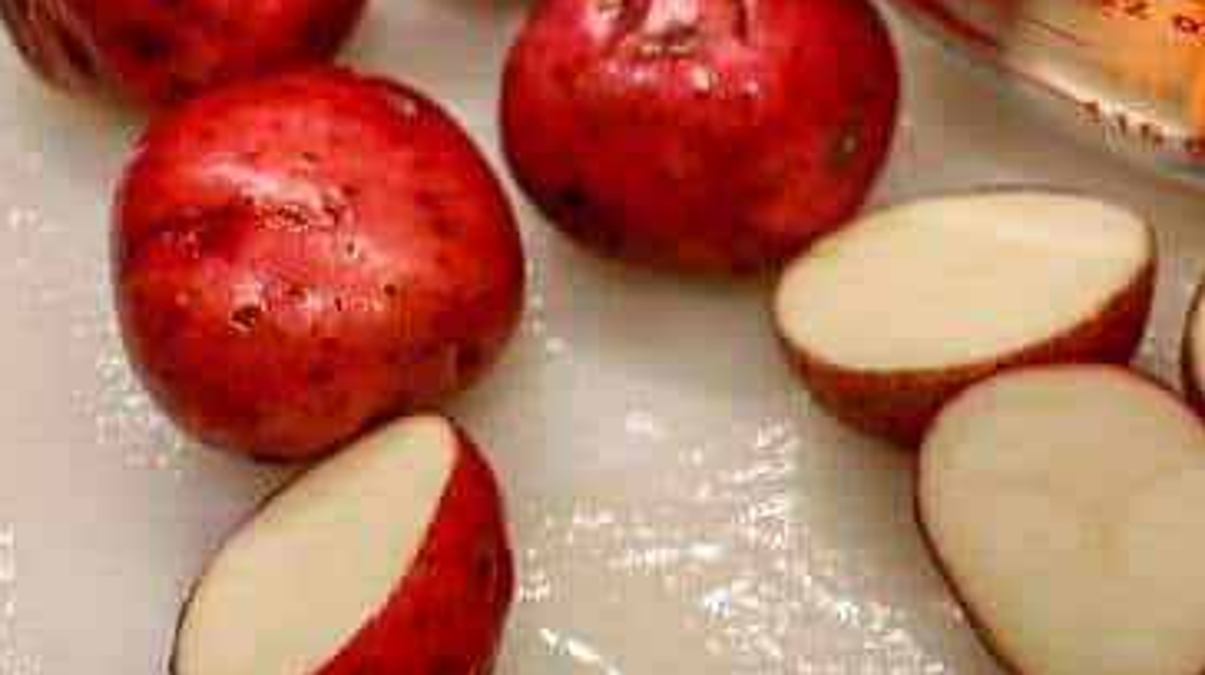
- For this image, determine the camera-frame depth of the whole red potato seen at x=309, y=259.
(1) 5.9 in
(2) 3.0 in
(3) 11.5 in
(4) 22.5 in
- 4
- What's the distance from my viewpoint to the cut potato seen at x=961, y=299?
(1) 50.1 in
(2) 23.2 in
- 2
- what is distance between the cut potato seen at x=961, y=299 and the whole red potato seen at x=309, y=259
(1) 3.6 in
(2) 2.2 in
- 1
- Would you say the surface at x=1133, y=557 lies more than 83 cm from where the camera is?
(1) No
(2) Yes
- 1
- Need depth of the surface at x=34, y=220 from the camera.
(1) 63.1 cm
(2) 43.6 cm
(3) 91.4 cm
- 1
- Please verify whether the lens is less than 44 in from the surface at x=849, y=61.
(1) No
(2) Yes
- 2
